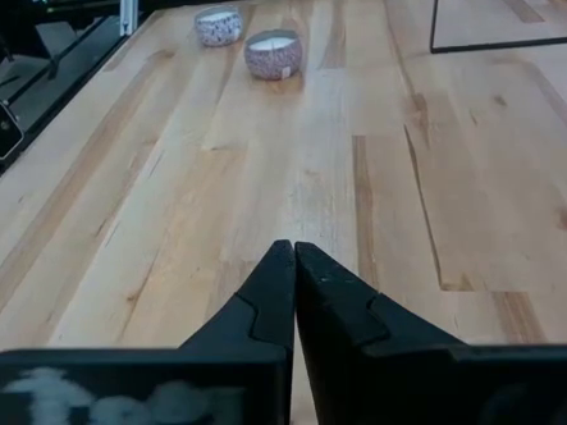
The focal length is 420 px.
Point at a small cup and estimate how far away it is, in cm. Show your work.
Pixel: (219, 23)
Edge pixels: (196, 31), (242, 22)
Span in the image = √((242 - 196)² + (31 - 22)²) = 47 px
Actual span ≈ 6.2 cm
Depth = focal length · actual span / span in the image = 420 · 6.2 / 47 = 55.4 cm
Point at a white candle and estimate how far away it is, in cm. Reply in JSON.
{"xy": [273, 42], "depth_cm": 44.3}
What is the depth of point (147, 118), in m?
0.429
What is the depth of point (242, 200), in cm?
31.2
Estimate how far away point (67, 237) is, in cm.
30.8
